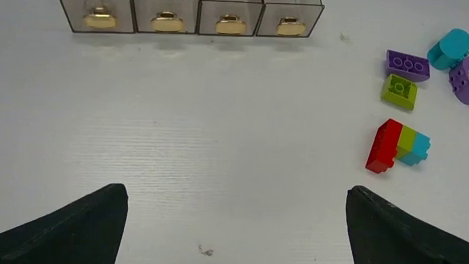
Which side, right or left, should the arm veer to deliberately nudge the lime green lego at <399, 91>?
right
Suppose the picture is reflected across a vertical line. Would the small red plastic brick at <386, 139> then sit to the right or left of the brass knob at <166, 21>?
left
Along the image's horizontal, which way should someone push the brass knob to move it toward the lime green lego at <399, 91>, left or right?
right
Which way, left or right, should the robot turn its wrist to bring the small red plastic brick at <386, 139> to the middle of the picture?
right
